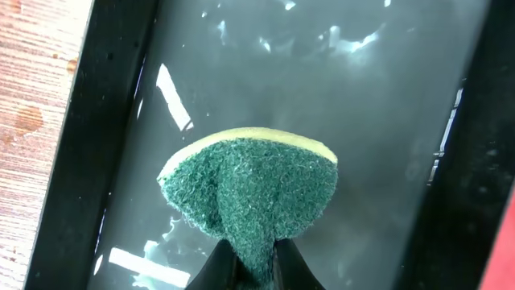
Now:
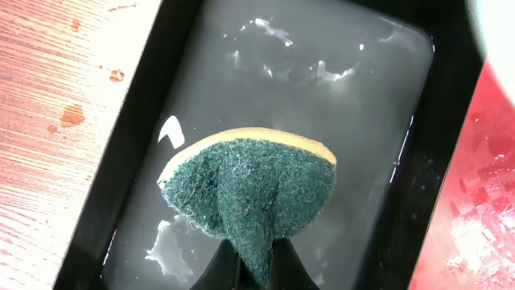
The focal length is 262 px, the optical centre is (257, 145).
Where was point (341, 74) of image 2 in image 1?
[362, 41]
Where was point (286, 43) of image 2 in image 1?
[287, 6]
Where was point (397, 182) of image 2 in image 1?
[441, 179]
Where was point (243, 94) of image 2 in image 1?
[234, 78]
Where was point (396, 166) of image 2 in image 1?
[438, 158]
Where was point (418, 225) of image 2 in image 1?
[476, 242]
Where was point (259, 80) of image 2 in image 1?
[254, 57]
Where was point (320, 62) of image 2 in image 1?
[333, 28]
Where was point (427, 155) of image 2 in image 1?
[487, 144]
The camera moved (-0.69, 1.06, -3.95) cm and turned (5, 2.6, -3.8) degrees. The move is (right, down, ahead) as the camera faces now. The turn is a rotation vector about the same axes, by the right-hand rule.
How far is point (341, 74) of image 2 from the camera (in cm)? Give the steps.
Same point in image 1: (362, 41)
Lens distortion: small
Corrected for the turn = (362, 41) rotated by (-5, -2.6, 3.8) degrees = (351, 75)
Disparity in x = 351 - 341 = 10 px
Pixels from centre = 351 - 257 = 94 px
Depth = (focal length * move right - pixels from centre * move ahead) / disparity = (262 * (-0.69) - 94 * (-3.95)) / 10 = (-180.78 - (-371.3)) / 10 = 190.52 / 10 = 19.1 cm
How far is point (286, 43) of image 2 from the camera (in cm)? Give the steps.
Same point in image 1: (287, 6)
Lens distortion: small
Corrected for the turn = (287, 6) rotated by (-5, -2.6, 3.8) degrees = (282, 36)
Disparity in y = 36 - 43 = -7 px, too small to triangulate
Depth: about 18.8 cm
